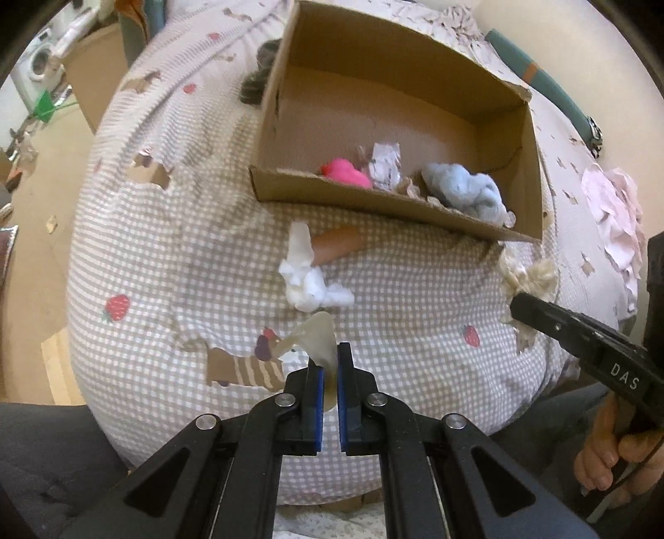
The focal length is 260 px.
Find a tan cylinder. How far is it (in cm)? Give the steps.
Position in the image: (335, 244)
Endpoints: (329, 230), (339, 257)
Apparent span = √((339 − 329)² + (257 − 230)²) = 29 px
True span ≈ 2.4 cm
Depth = focal length × true span ÷ apparent span = 260 × 2.4 ÷ 29 = 21.5 cm
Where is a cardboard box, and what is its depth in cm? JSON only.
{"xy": [353, 77], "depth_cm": 23.1}
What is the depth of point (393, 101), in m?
0.244
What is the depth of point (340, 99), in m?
0.231
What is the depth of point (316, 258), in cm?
19.5
